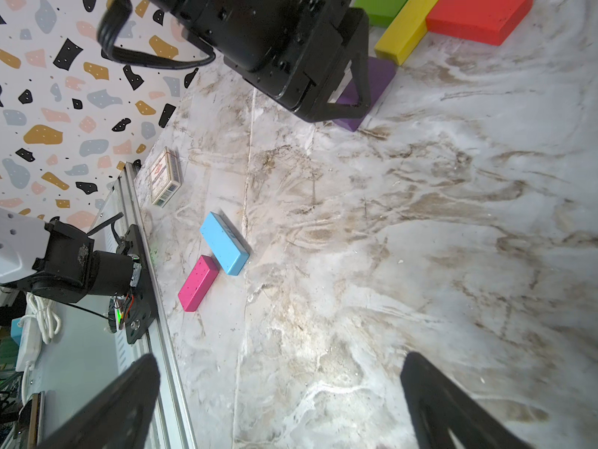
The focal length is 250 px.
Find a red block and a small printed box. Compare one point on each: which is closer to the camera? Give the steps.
Red block: at (482, 21), depth ≈ 18.1 cm
Small printed box: at (166, 183), depth ≈ 41.2 cm
Depths: 18.1 < 41.2
Answer: red block
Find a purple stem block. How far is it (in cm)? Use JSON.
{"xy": [380, 67], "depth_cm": 22.3}
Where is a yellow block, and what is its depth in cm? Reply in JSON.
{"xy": [400, 39], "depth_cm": 21.9}
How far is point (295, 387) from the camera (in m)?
0.210
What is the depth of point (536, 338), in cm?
13.6
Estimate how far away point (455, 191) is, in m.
0.176
